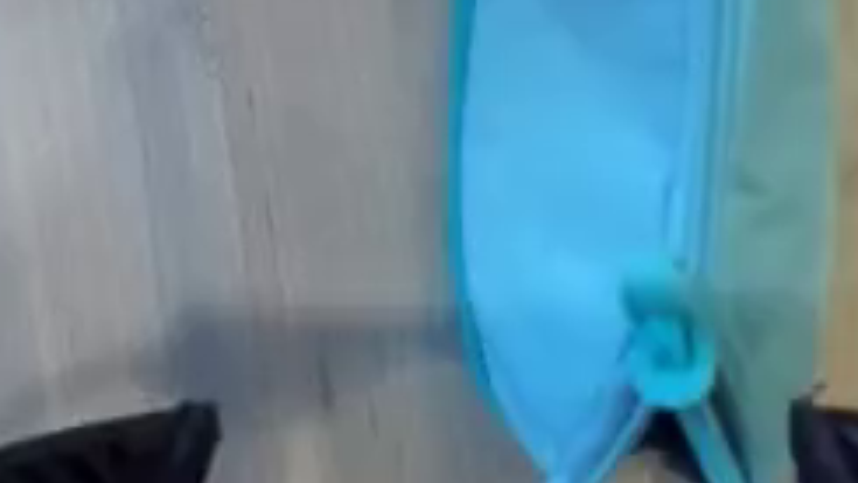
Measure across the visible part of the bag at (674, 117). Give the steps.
True span: about 9.2 cm
Endpoints: (450, 117), (835, 117)
Span in the image = 835 - 450 = 385 px
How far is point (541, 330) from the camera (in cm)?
27.7
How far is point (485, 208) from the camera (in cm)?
30.0
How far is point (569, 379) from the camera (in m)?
0.27
